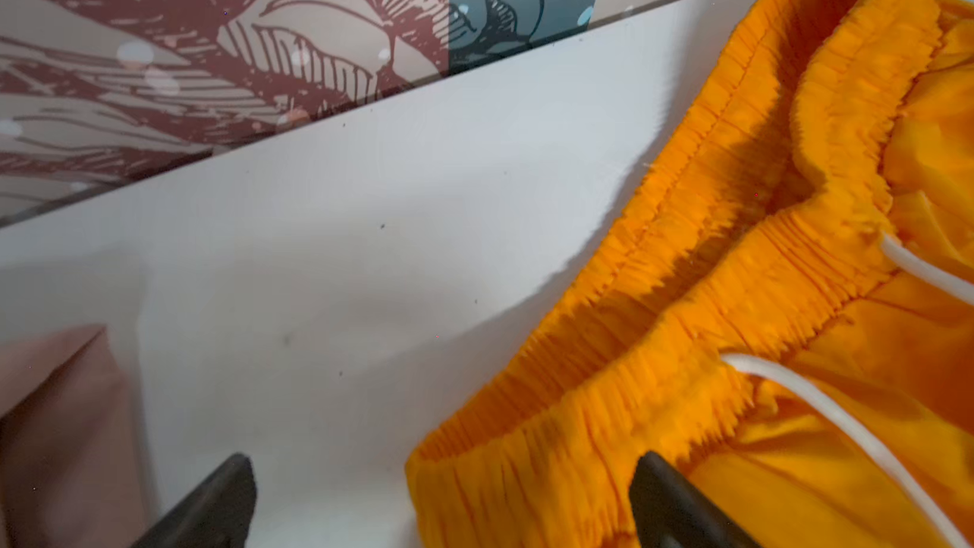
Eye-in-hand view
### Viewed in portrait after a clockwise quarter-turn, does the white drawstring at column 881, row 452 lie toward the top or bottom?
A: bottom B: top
A: bottom

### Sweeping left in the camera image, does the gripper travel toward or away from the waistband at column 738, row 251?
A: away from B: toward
A: away from

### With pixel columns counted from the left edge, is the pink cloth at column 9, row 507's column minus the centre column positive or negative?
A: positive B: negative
B: negative

